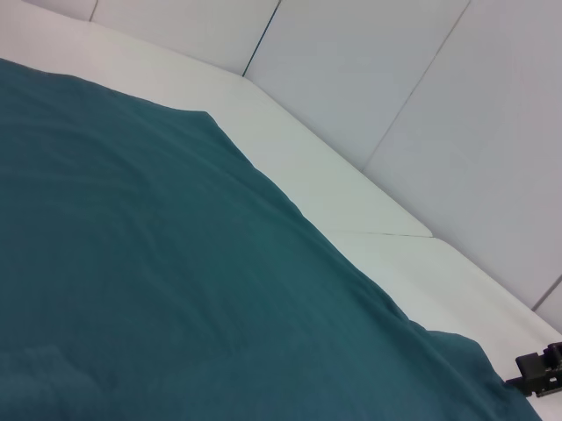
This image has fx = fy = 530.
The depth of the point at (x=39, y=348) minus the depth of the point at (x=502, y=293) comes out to -52 cm.
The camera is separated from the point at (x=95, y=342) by 31 cm.
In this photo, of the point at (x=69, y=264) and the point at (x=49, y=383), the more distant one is the point at (x=69, y=264).
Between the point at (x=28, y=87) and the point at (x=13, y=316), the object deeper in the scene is the point at (x=28, y=87).
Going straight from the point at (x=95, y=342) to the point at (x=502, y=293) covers 66 cm.
